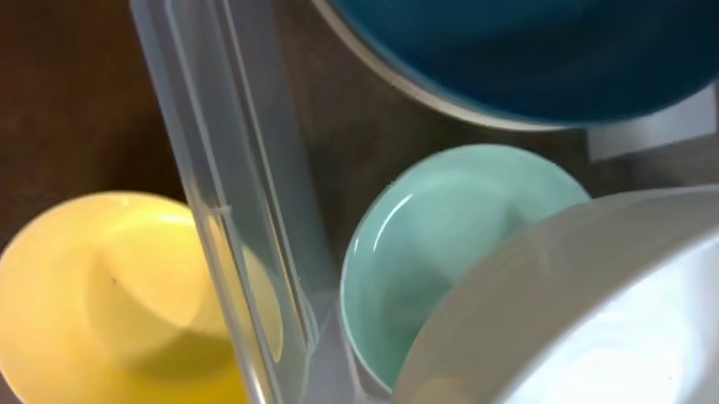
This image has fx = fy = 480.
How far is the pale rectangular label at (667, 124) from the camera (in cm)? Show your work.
Real span ~ 7.3 cm
Edge pixels: (589, 152), (716, 107)
Span in the image = sqrt((716 - 589)**2 + (152 - 107)**2) = 135 px
Depth = focal length * real span / span in the image = 480 * 7.3 / 135 = 26.0 cm
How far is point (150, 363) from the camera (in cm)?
24.9
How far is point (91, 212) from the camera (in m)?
0.205
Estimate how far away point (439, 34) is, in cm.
19.0
